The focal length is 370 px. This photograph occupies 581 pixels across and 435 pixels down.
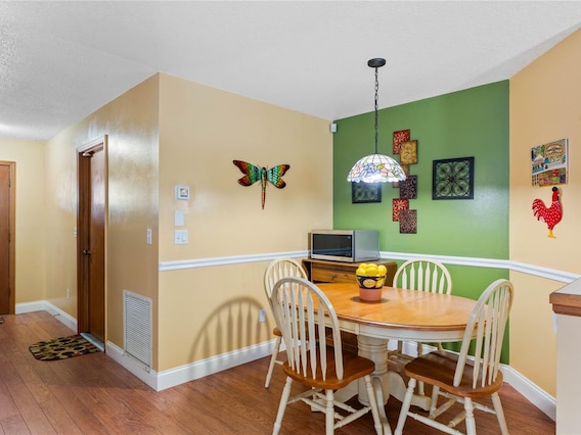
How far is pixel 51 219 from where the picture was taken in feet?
15.8

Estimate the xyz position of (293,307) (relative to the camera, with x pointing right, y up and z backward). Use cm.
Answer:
(1, -47, -193)

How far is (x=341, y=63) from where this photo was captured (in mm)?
2552

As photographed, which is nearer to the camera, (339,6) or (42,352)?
(339,6)

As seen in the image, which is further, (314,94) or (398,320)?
(314,94)

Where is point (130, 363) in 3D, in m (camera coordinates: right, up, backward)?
(-1.29, -1.18, -2.99)

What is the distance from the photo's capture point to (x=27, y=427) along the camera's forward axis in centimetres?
221

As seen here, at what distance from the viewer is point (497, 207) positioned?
2861 millimetres

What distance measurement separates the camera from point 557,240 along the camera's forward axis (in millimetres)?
2289

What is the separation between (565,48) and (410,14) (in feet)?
3.46

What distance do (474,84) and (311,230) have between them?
1.96 metres

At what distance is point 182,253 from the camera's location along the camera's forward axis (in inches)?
111

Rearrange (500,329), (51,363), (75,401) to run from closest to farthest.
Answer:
(500,329), (75,401), (51,363)

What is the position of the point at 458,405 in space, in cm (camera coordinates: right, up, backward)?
(111, -124, -241)

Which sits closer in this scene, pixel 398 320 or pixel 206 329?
pixel 398 320

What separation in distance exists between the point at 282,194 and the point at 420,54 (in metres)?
1.71

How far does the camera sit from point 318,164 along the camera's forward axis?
155 inches

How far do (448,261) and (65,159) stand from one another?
4277mm

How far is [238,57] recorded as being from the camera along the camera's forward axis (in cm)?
245

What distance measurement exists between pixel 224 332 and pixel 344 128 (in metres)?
2.39

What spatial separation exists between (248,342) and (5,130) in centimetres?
383

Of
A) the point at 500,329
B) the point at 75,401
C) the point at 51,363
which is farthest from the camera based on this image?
the point at 51,363

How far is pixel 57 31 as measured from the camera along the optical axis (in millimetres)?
2101
